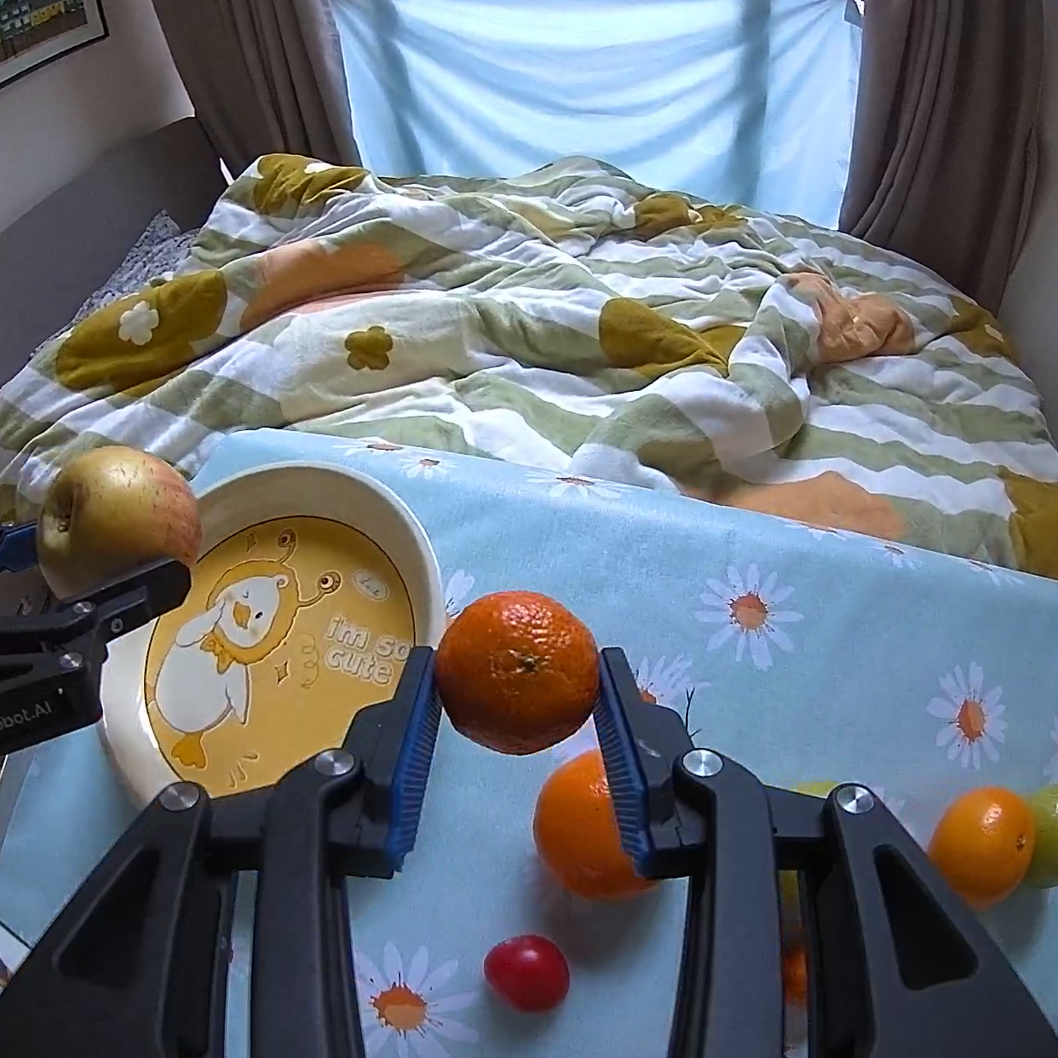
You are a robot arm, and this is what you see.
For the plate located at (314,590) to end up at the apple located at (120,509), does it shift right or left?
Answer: left
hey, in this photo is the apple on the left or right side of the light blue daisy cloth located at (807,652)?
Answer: left
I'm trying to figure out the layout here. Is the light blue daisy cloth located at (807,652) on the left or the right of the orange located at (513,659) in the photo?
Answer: right
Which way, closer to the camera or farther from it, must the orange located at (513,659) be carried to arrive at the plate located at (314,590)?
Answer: farther
